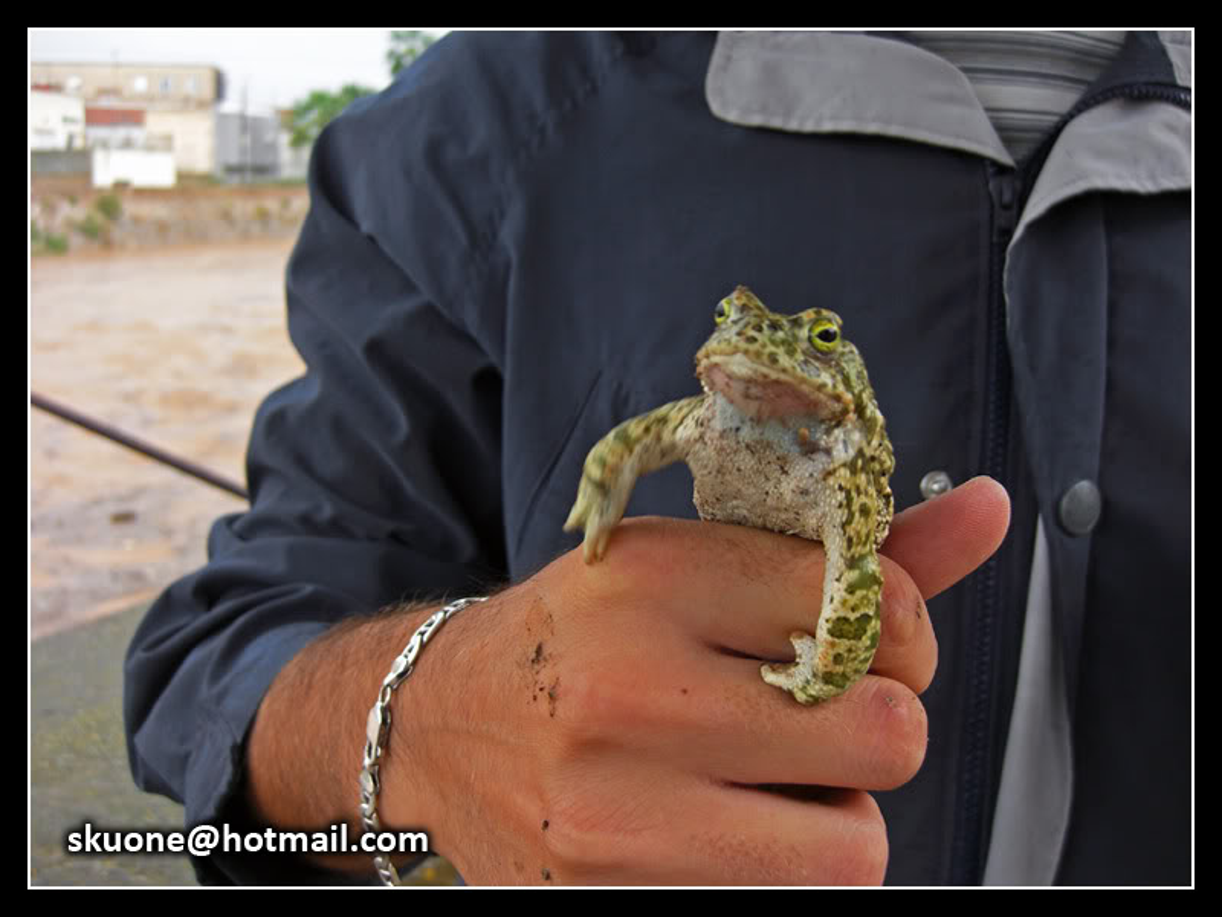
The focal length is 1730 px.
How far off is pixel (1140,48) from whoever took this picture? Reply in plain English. The range from the camera to pixel (1140,48) is 0.825m.
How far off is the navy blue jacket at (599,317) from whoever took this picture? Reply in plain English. The range from the camera to the navy blue jacket at (599,317) is 0.831m.
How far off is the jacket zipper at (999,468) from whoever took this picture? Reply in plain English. The range from the camera to the jacket zipper at (999,468) is 0.807m.
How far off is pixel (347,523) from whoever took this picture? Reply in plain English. The range from the camera to pixel (347,523) is 0.899m.
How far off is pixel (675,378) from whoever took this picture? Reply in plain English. The range from the camera to pixel (675,378) is 0.809m.
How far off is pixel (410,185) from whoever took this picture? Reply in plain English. The range from the camera to pixel (410,185) is 0.880m.
